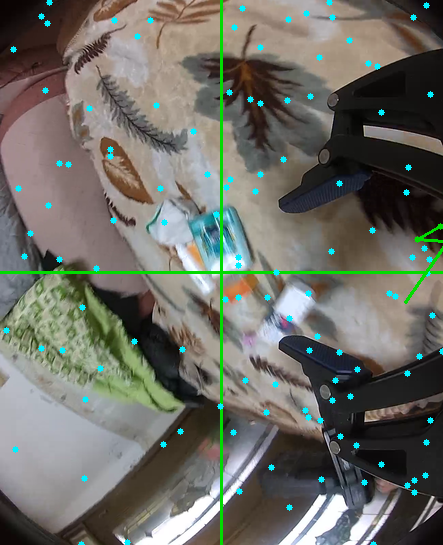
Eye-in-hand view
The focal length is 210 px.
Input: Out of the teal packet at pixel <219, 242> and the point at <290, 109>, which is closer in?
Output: point at <290, 109>
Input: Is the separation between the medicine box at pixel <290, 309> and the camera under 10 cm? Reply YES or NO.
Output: NO
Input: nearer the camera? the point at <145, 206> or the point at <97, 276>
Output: point at <145, 206>
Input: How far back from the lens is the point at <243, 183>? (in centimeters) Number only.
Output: 20.6
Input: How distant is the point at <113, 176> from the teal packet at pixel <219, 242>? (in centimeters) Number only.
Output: 27.2
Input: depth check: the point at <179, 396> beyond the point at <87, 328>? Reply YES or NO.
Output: YES
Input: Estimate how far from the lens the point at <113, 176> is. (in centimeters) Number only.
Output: 32.7
